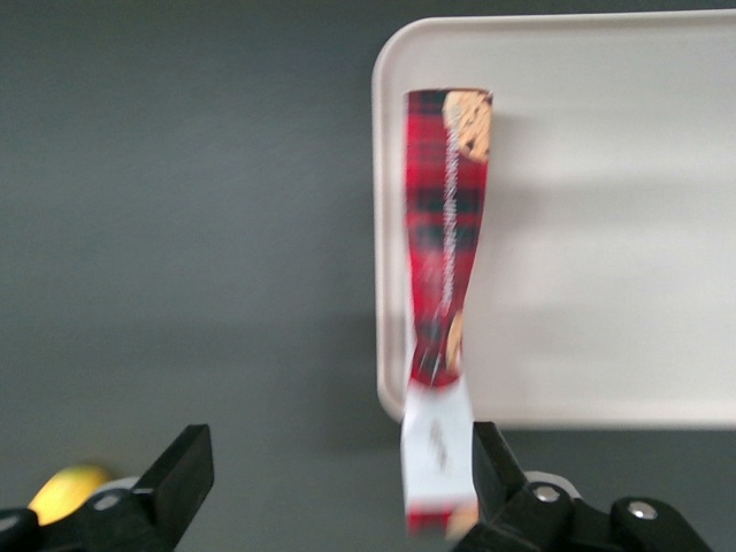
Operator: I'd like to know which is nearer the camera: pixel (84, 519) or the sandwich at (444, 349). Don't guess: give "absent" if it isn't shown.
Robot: absent
Operator: what depth is pixel (445, 242) at
A rough figure will do.
Robot: 0.22 m
Operator: Locate any box and estimate the distance from the camera (m). Don't guess: give "absent" if it isn't shown.
Robot: (446, 229), 0.22 m
